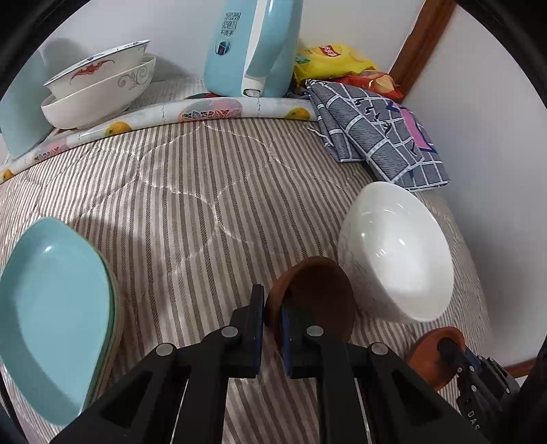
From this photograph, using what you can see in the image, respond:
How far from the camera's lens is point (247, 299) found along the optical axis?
152mm

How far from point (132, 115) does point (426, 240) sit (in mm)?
363

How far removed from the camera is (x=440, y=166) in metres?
0.286

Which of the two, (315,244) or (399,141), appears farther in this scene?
(399,141)

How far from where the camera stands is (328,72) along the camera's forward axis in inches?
11.19

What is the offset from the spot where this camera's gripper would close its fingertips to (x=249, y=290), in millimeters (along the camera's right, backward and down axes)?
(-16, -25, 5)

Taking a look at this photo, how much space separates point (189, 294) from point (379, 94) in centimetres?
41.8

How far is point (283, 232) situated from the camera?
18.5 cm

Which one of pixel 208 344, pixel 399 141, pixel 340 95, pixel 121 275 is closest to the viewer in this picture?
pixel 208 344

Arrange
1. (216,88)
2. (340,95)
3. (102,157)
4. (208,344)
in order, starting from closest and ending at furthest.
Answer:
(208,344) → (102,157) → (340,95) → (216,88)

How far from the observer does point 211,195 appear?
18.6cm

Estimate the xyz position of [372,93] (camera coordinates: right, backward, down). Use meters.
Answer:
(0.168, -0.254, -0.236)

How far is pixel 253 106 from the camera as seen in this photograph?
23.5cm

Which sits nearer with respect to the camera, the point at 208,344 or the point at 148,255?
the point at 208,344

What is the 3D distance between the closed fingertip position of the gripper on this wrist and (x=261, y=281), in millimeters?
30

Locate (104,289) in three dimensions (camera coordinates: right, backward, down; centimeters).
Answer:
(-9.4, -8.9, 3.0)

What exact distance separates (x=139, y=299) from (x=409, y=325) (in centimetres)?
25.0

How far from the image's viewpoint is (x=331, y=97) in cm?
22.2

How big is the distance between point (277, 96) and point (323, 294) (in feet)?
0.974

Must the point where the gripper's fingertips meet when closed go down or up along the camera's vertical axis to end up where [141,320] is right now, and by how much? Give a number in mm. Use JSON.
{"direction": "down", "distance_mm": 25}

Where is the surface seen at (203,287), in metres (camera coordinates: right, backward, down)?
(-0.049, -0.147, 0.037)

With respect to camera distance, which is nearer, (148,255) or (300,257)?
(148,255)

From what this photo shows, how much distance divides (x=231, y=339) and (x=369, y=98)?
35.5 centimetres

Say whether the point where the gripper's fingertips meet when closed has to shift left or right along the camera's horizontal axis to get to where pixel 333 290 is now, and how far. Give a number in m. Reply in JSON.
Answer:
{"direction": "right", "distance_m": 0.040}

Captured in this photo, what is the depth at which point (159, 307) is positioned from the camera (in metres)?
0.132

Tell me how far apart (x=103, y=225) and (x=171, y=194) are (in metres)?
0.072

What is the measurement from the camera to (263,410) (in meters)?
0.113
